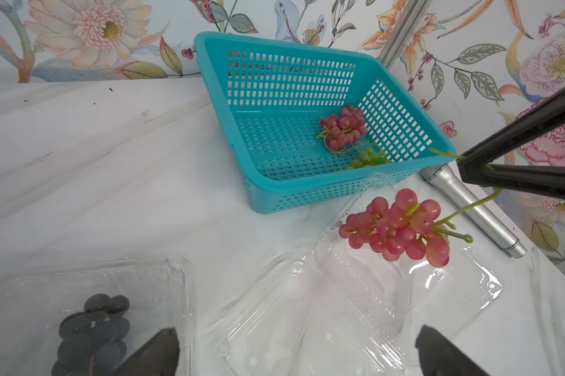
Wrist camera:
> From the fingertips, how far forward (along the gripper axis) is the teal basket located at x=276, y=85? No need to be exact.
About 40 cm
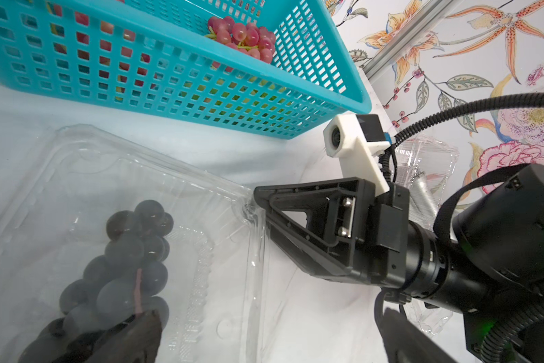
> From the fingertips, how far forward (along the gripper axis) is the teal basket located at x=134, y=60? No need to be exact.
About 11 cm
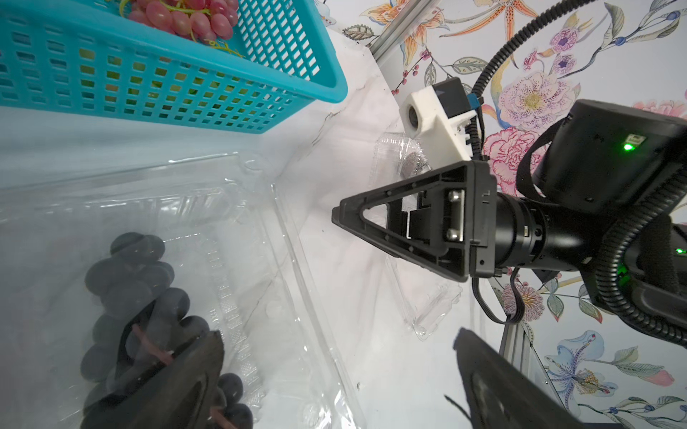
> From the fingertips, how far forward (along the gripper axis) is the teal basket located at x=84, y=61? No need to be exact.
About 9 cm
